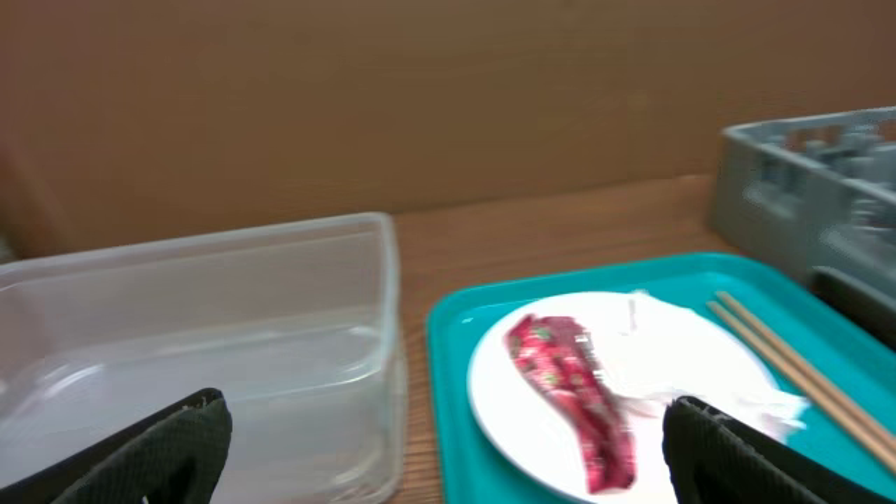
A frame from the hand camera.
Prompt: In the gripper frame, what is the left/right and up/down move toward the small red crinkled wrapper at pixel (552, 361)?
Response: 71 mm to the right, then 131 mm down

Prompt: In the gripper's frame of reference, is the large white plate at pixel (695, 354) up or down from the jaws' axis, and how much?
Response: 125 mm down

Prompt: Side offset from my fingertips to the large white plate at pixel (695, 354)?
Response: 168 mm to the right

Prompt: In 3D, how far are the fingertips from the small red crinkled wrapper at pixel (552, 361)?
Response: around 230 mm

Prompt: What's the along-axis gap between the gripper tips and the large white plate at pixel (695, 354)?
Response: around 176 mm

